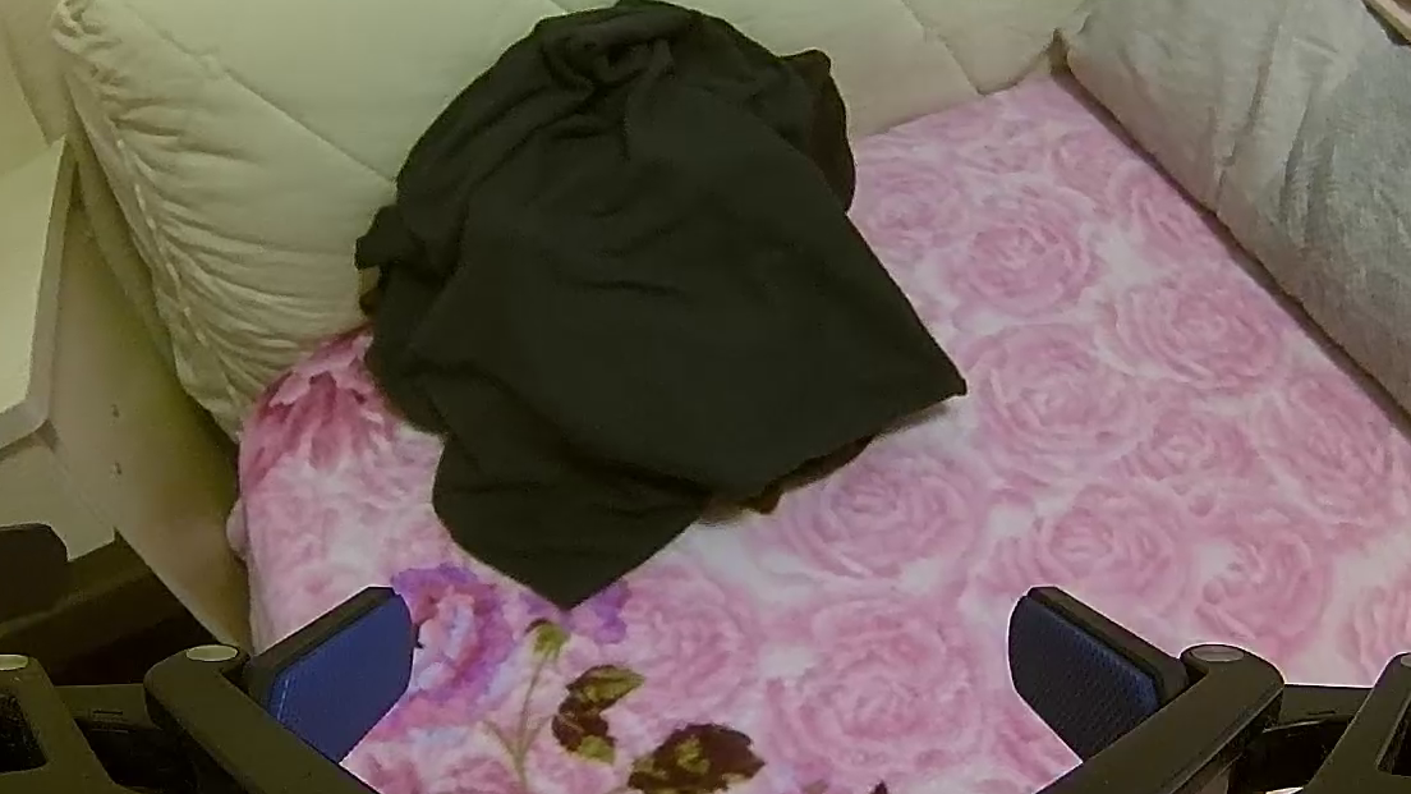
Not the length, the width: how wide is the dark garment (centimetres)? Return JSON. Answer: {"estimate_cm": 33.1}
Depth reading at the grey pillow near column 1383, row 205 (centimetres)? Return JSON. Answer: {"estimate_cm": 44.7}
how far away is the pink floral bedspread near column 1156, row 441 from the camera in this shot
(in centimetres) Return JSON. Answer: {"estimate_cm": 49.5}
